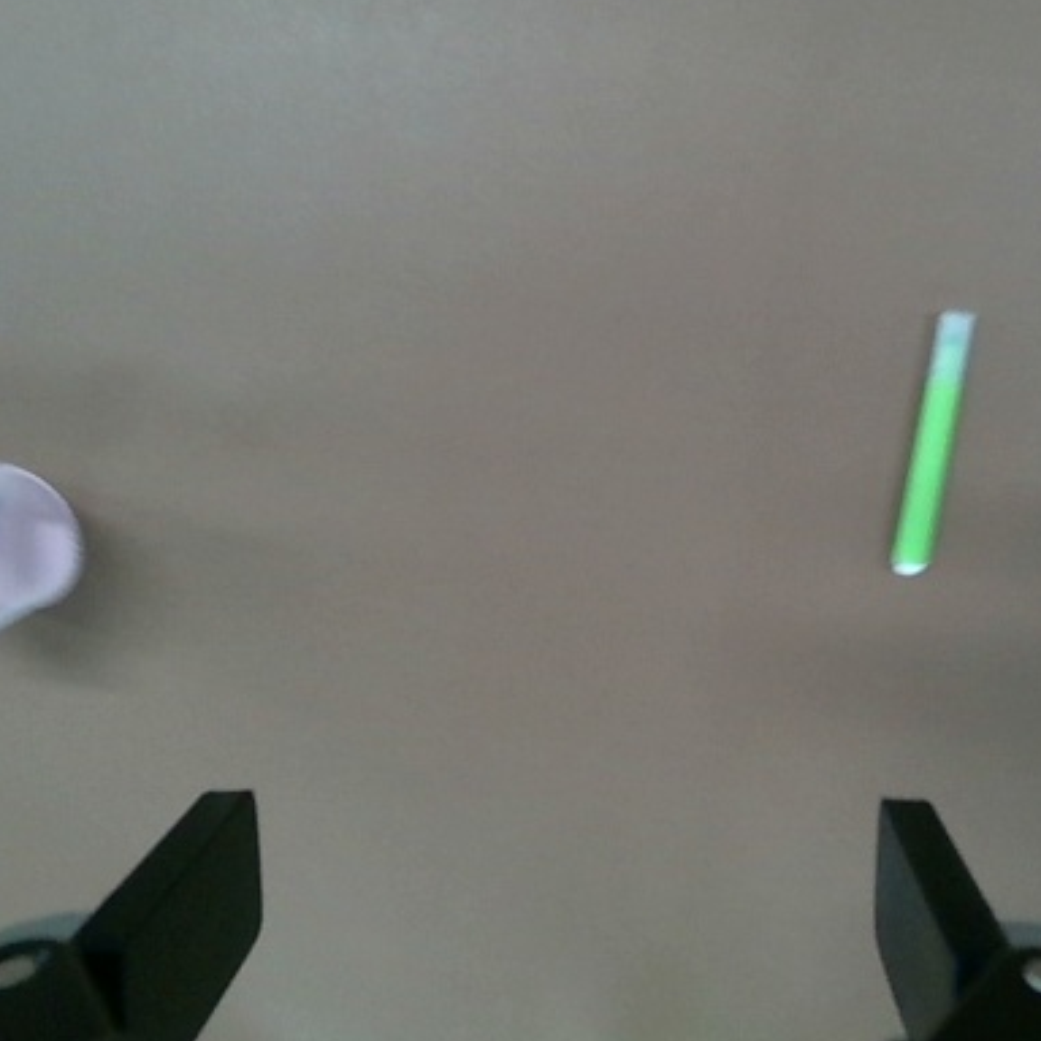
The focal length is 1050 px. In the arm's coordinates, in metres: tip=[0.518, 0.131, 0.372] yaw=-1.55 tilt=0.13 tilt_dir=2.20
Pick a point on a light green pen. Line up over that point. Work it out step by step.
Light green pen: at (928, 467)
Where the gripper would land: (697, 417)
Error right in the image ~ 0.115 m
Error up in the image ~ -0.023 m
Image right, in the arm's axes = (cos(yaw), sin(yaw)) = (cos(-1.55), sin(-1.55)) = (0.021, -1.000)
Image up, in the arm's axes = (-sin(yaw), cos(yaw)) = (1.000, 0.021)
Move = error right * image right + error up * image up = 0.115 * (0.021, -1.000) + (-0.023) * (1.000, 0.021) = (-0.021, -0.115) m
New position = tip + move = (0.518, 0.131) + (-0.021, -0.115) = (0.497, 0.016) m
Length of the move = sqrt((-0.021)**2 + (-0.115)**2) = 0.117 m
Lined up to begin with (within 0.02 m)? 0.117 >= 0.02, so no
